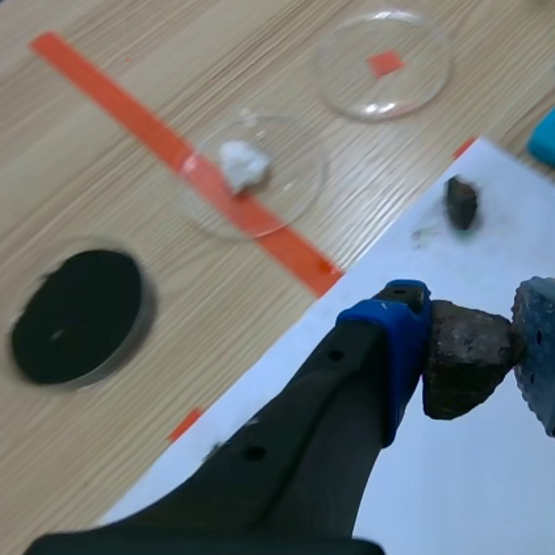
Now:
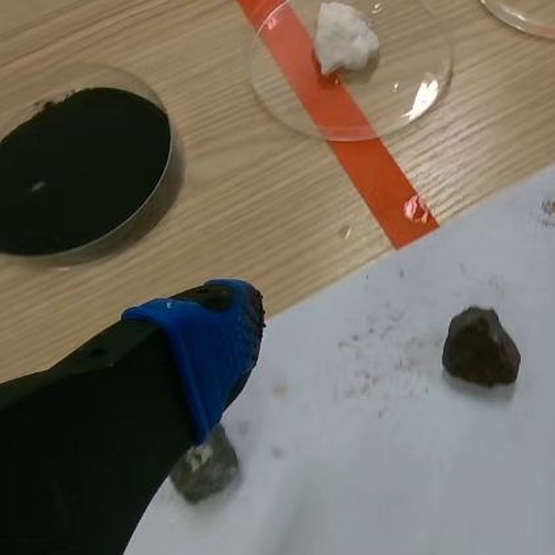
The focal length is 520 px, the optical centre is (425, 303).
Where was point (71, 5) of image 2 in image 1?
[44, 201]
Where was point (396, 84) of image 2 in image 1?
[289, 184]
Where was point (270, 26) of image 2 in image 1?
[189, 171]
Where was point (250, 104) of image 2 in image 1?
[190, 230]
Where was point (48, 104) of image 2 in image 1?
[48, 275]
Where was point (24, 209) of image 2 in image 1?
[52, 353]
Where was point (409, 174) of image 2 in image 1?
[315, 243]
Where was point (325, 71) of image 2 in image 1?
[235, 192]
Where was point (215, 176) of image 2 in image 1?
[180, 288]
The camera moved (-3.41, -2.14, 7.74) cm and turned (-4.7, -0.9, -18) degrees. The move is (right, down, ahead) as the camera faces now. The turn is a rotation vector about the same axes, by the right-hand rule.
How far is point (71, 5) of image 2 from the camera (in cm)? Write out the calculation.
Same point in image 1: (44, 201)
Lens distortion: too large to triangulate
Depth by eye ≈ 24.1 cm
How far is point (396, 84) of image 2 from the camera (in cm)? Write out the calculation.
Same point in image 1: (289, 184)
Lens distortion: small
Corrected for the turn = (289, 184) rotated by (4.7, 0.9, 18) degrees = (345, 103)
Shift in x = 345 - 396 = -51 px
Pixels from centre = 345 - 425 = -80 px
Depth = (focal length × move right - pixels from centre × move ahead) / shift = (520 × (-3.41) - (-80) × 7.74) / (-51) = (-1773.2 - (-619.2)) / (-51) = -1154 / (-51) = 22.6 cm
